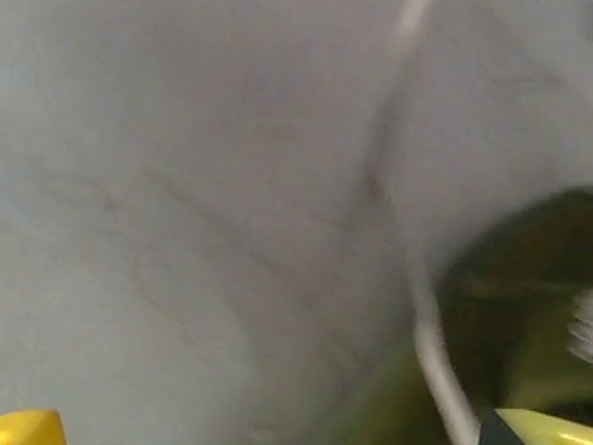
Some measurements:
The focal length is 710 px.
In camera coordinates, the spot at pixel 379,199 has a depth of 11.2 inches.
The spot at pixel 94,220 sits 8.9 inches from the camera.
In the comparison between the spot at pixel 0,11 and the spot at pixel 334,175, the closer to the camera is the spot at pixel 0,11.
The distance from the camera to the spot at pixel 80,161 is 9.0 inches.
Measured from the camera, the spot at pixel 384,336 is 10.7 inches away.
